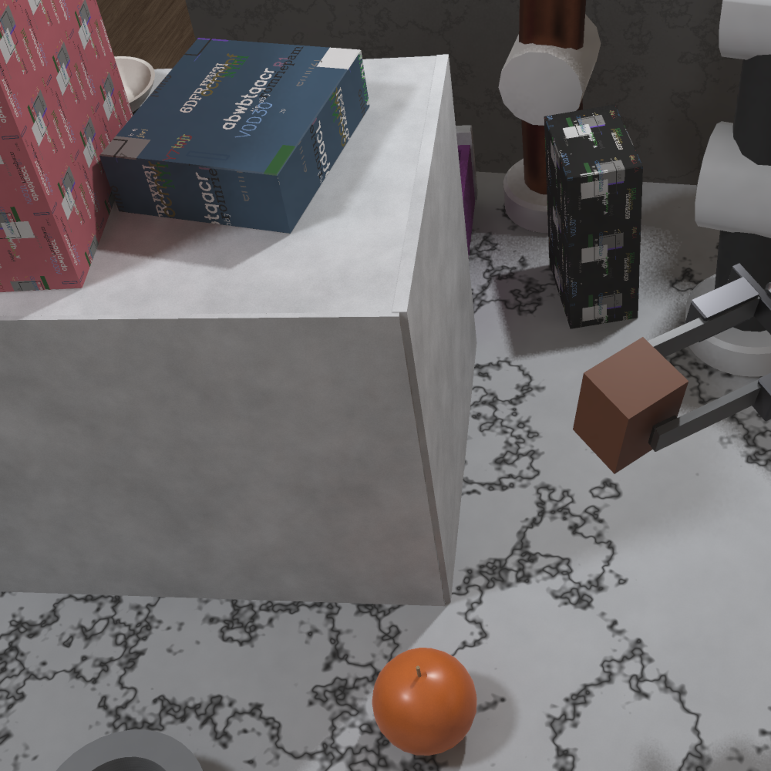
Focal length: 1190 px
Compare the depth of the box at (238, 133) and the block at (627, 402). Which is farther? Answer in a sentence. Answer: The farther one is the box.
Hey, how wide's the box at (238, 133)? Tell me briefly. Answer: Roughly 14.4 cm.
Tell me the width of the block at (627, 402) in the real world. Tell me briefly. Answer: About 4.7 cm, judging by the image.
